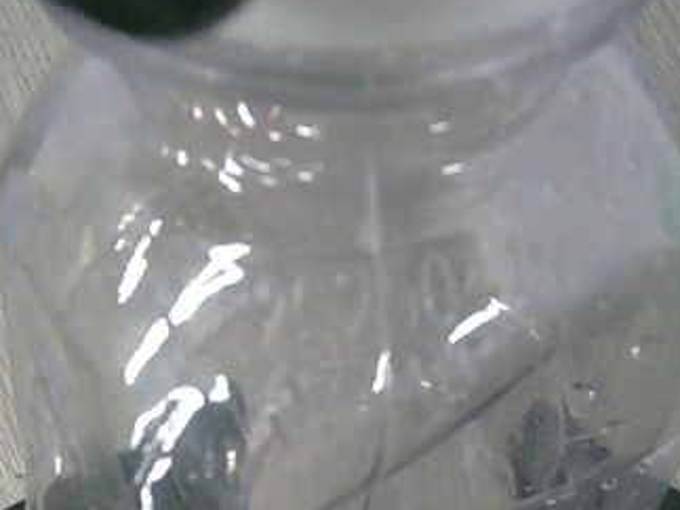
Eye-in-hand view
1. Work out how far the point at (74, 169) is from the camera's viewpoint. Give it in m. No need to be exact.
0.34 metres.
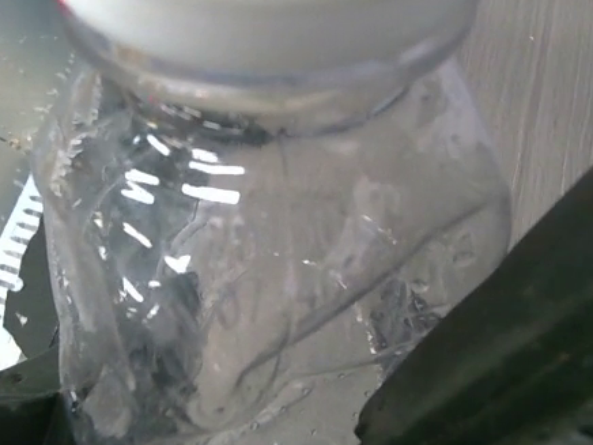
2. Work out how far the point at (14, 15) is from the camera's viewpoint. Give it in m. No need to be exact.
0.44 metres.
